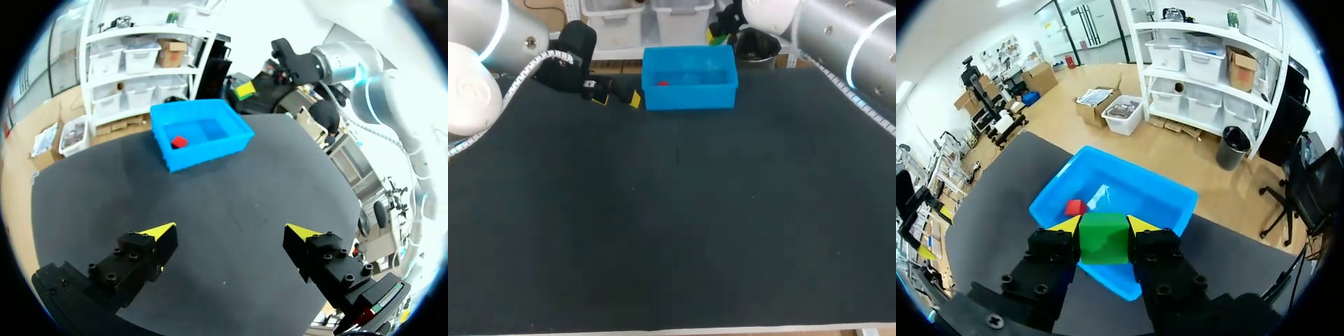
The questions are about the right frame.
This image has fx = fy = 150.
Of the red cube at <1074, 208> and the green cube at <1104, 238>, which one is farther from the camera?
The red cube
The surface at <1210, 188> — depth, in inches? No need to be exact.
38 in
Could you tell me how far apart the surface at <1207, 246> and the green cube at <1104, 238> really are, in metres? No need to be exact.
0.21 m
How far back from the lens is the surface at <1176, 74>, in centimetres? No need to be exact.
90 cm
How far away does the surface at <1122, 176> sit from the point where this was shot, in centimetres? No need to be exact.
29 cm
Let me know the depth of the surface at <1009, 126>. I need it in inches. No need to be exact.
68 in
